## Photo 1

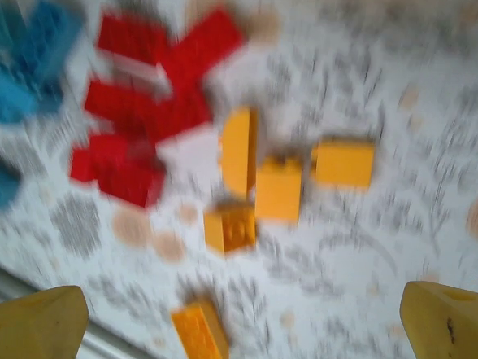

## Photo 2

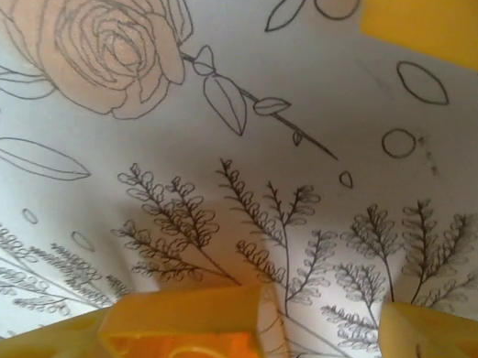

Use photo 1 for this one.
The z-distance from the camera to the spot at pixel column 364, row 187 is 226mm.
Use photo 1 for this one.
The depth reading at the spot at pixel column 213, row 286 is 285mm.
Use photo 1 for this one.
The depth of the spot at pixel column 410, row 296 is 90mm.
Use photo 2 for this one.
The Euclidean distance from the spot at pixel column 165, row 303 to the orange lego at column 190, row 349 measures 12mm.
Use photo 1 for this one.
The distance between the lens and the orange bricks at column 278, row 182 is 223mm.
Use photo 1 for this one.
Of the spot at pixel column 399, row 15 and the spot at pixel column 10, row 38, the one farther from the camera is the spot at pixel column 10, row 38.
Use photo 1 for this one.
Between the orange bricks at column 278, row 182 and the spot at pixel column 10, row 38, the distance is 257mm.
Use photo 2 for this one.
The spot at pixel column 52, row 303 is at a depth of 106mm.
